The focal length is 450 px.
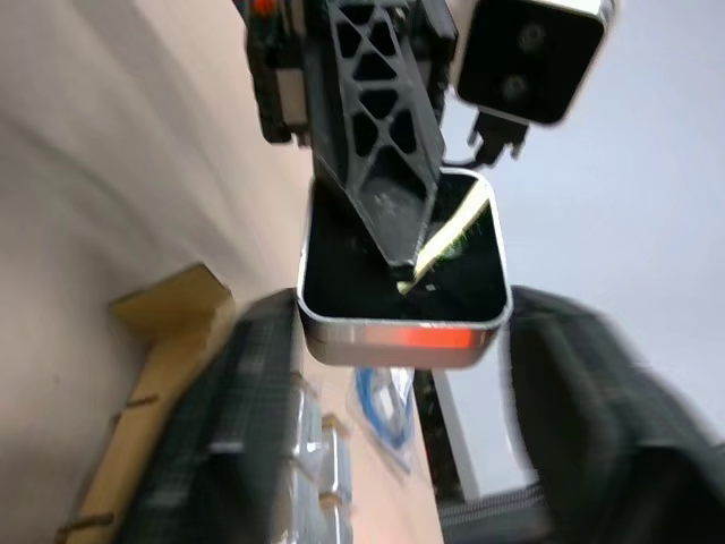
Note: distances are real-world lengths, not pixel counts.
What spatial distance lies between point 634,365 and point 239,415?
60 mm

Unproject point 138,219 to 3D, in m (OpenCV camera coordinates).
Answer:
(-0.109, -0.026, 0.221)

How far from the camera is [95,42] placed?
248 mm

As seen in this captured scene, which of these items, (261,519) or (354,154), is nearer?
(261,519)

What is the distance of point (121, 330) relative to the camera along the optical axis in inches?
7.36

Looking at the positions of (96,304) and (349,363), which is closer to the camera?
(349,363)

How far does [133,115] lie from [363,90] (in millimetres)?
207

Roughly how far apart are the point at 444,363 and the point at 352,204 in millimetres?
40

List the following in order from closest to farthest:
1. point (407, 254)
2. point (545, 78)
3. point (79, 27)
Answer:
point (407, 254)
point (545, 78)
point (79, 27)

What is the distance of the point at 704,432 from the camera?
2.39 inches

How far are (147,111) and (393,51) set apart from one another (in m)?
0.215

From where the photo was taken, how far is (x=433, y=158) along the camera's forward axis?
99 mm

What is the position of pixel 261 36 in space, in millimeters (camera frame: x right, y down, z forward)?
(-27, -67, 126)

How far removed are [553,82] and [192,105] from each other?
10.16 inches

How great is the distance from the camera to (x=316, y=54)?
0.355 feet

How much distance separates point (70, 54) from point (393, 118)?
0.700ft

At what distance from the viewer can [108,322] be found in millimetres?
182

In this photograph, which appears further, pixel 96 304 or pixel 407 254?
pixel 96 304

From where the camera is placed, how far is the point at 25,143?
0.176 metres

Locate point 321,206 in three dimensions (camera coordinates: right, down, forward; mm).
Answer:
(-8, -14, 101)

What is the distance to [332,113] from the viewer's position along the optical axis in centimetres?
10.0

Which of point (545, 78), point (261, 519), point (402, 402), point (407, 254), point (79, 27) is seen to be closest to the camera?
point (261, 519)

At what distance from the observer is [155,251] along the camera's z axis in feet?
0.733
